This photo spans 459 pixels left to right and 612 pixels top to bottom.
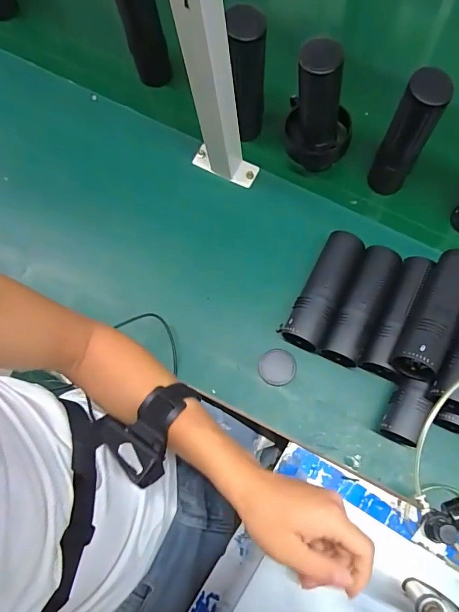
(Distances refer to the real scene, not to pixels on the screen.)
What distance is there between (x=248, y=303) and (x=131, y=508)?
1.083ft

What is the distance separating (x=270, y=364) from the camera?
0.54 m

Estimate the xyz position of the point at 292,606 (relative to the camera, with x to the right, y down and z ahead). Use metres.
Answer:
(0.058, 0.280, 0.318)

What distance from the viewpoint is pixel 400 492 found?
0.46m

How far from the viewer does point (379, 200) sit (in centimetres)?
62.3

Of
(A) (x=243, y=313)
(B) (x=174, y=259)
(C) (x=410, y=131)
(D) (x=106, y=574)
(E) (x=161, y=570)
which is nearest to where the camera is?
(D) (x=106, y=574)

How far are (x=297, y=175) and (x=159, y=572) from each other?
23.57 inches

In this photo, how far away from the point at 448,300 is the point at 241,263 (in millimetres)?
314

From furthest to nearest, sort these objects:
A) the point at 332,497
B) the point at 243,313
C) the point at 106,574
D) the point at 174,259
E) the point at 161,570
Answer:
the point at 174,259 → the point at 243,313 → the point at 161,570 → the point at 106,574 → the point at 332,497

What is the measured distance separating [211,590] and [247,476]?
0.890 feet

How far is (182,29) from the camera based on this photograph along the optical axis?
44.9 centimetres

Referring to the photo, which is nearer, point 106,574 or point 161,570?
point 106,574

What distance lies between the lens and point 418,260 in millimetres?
515

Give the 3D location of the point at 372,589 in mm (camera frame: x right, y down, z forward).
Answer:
(133, 263, 312)

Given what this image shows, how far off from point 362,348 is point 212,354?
8.54 inches

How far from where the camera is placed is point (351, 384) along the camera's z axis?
517 mm

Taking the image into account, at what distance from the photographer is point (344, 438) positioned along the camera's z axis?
49.1 cm

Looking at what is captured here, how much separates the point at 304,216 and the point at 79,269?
37.5 cm

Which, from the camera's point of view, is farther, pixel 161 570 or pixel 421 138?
pixel 421 138

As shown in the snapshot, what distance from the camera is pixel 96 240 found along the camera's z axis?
0.70m

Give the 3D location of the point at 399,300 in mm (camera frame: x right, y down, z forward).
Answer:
(226, -6, 496)

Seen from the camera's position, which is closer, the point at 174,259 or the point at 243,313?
the point at 243,313

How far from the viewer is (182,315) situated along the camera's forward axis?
24.54 inches
